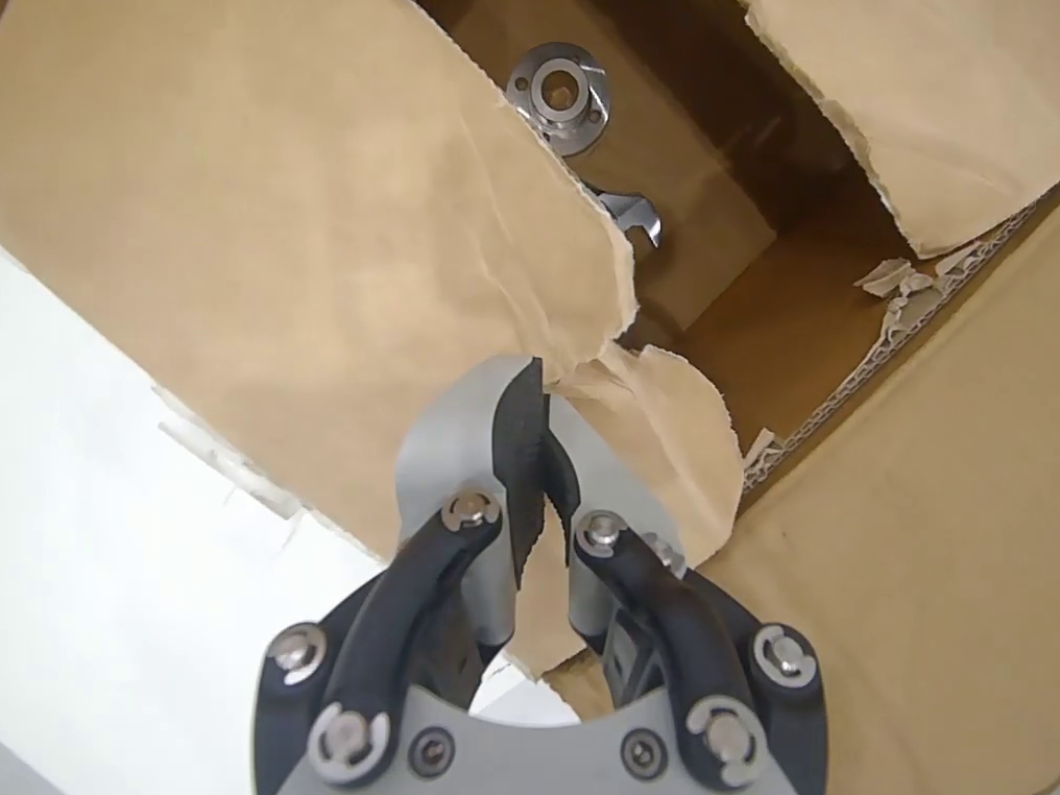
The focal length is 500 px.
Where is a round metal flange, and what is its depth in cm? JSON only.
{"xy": [557, 85], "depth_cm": 26.4}
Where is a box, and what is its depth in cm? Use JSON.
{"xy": [274, 168], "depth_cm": 12.1}
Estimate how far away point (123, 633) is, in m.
0.33
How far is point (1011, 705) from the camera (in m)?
0.13
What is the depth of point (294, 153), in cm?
12.1
